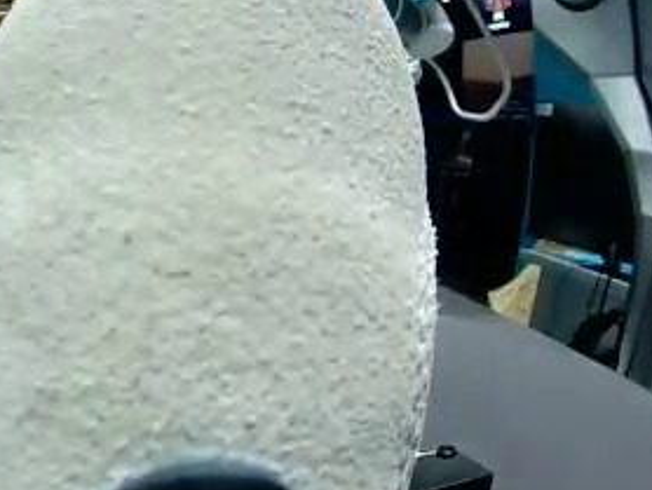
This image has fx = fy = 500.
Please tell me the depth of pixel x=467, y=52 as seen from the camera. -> Approx. 464.6 cm
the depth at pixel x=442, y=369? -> Approx. 27.6 cm
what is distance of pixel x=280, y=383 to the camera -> Approx. 4.8 cm
